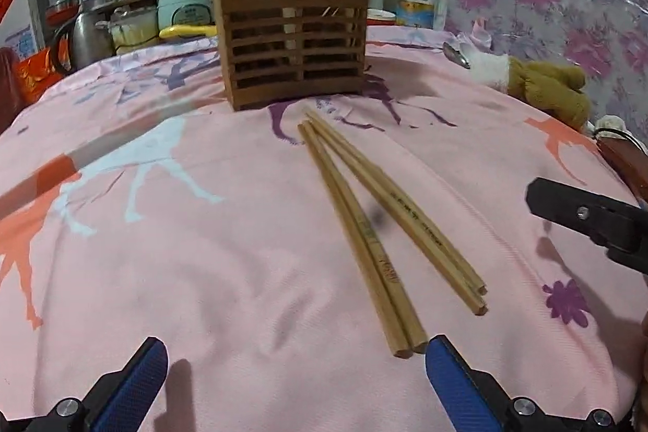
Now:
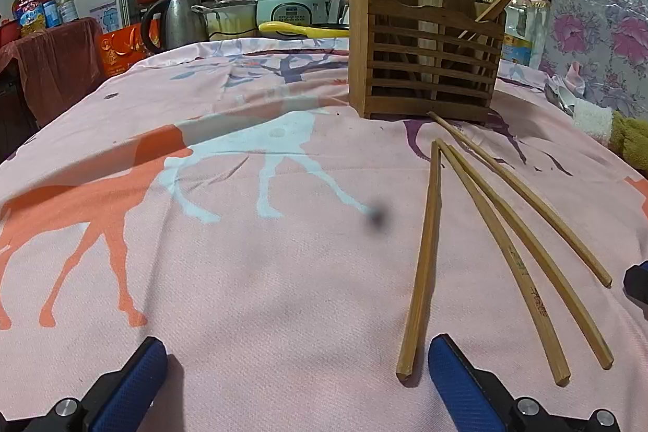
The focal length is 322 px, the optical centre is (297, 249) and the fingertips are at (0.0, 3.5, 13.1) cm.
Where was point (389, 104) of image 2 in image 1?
[256, 93]
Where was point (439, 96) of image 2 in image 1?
[307, 76]
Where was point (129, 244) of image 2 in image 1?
[33, 266]
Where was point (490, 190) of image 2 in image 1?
[348, 157]
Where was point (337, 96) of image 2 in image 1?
[213, 95]
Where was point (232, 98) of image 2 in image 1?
[118, 116]
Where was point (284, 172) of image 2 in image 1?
[151, 178]
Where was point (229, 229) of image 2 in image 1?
[103, 239]
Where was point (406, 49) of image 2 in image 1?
[268, 38]
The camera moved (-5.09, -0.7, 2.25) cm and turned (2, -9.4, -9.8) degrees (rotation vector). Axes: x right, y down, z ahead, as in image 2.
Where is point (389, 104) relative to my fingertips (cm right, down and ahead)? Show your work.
In image 1: (256, 93)
Lens distortion: too large to triangulate
Estimated depth ~ 26.4 cm
Right of the camera ~ 8.4 cm
Down from the camera ~ -13.2 cm
Offset = (right, down, depth) - fingertips = (8.4, -13.2, 26.4) - (0.0, 3.5, 13.1) = (8.4, -16.7, 13.3) cm
Would closing now pinch that exact spot? no
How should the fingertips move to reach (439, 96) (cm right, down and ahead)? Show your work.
In image 1: (307, 76)
Lens distortion: too large to triangulate
Estimated depth ~ 26.4 cm
Right of the camera ~ 13.8 cm
Down from the camera ~ -14.8 cm
Offset = (right, down, depth) - fingertips = (13.8, -14.8, 26.4) - (0.0, 3.5, 13.1) = (13.8, -18.3, 13.3) cm
Would closing now pinch that exact spot? no
